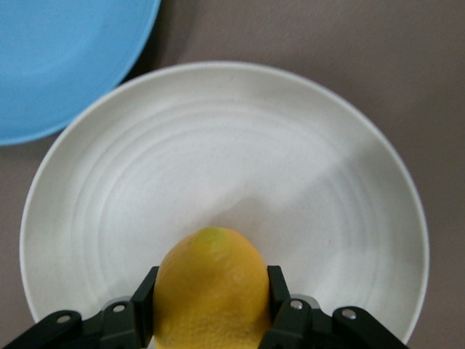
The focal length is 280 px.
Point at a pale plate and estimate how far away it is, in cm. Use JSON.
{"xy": [240, 145], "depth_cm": 16.7}
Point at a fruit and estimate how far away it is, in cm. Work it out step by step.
Pixel: (211, 288)
Edges: (155, 287), (269, 287)
Apparent size = 269 - 155 = 114 px
Real size ~ 5.2 cm
Depth = focal length * real size / apparent size = 280 * 5.2 / 114 = 12.8 cm
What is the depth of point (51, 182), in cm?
15.0
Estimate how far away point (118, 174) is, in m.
0.168
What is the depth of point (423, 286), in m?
0.155
